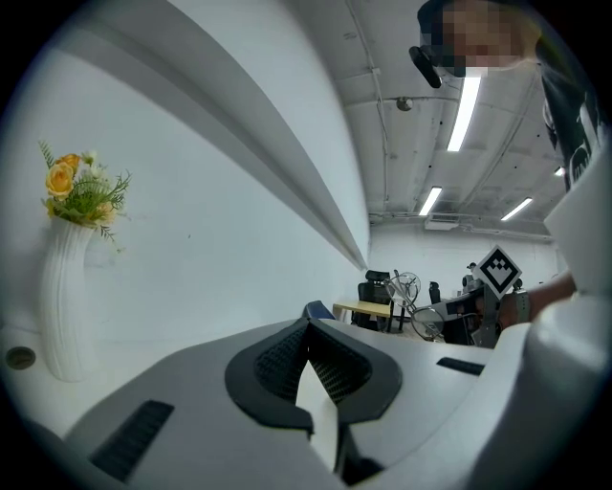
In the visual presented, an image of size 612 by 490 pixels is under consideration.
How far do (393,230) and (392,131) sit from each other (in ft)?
10.699

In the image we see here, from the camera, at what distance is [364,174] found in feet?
9.050

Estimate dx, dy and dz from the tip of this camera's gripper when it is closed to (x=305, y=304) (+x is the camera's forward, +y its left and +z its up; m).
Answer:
(0.846, 0.015, -0.362)

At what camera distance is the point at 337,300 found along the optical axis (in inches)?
67.86

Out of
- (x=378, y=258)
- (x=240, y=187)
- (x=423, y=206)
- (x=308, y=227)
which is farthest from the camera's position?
(x=378, y=258)

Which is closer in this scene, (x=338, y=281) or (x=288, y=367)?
(x=288, y=367)

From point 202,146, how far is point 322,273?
3.762ft

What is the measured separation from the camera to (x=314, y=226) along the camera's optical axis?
3.453ft

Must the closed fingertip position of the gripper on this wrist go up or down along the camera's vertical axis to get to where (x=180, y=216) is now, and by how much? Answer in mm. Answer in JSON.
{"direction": "up", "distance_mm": 127}

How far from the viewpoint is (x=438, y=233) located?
377.4cm

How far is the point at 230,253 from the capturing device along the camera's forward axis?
1.494ft

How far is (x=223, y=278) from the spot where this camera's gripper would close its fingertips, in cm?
42.6

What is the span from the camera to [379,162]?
236.2cm

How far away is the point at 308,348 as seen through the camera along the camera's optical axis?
0.097 m

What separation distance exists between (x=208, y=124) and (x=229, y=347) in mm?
582

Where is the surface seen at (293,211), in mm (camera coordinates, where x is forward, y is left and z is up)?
(793, 75, 190)

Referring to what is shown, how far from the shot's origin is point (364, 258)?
3.140m

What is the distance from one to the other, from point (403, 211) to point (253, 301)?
15.673ft

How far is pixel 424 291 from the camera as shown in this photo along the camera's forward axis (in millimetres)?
3541

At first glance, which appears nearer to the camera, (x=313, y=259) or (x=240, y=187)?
(x=240, y=187)

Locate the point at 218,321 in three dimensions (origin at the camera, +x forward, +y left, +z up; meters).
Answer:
(0.400, 0.289, -0.251)

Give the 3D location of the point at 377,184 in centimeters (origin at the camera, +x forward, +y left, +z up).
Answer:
(294.8, -160.6, 138.2)

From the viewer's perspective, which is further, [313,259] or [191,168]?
[313,259]

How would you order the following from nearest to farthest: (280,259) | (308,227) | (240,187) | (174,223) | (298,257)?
(174,223)
(240,187)
(280,259)
(298,257)
(308,227)

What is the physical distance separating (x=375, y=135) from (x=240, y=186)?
2.469 metres

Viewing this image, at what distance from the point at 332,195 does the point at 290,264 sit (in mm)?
494

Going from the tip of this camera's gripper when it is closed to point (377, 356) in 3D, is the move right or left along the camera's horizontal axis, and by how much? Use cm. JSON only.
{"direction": "right", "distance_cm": 2.7}
